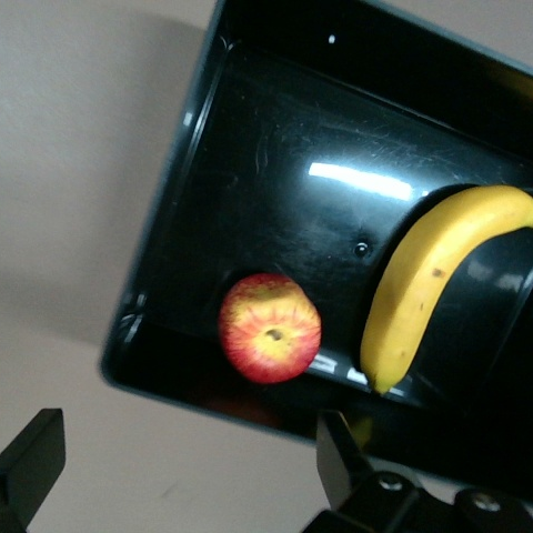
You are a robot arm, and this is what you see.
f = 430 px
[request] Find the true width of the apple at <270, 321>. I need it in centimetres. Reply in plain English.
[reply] To fit around the apple at <270, 321>, the fingers should spread 6.5 cm.
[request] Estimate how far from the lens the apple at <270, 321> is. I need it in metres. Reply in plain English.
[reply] The distance between the lens and the apple at <270, 321> is 0.270 m.
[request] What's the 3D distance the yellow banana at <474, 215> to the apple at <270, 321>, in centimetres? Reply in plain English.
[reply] distance from the yellow banana at <474, 215> to the apple at <270, 321> is roughly 16.9 cm
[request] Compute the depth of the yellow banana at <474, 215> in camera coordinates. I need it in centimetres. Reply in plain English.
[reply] From the viewpoint of this photo, the yellow banana at <474, 215> is 30.3 cm away.
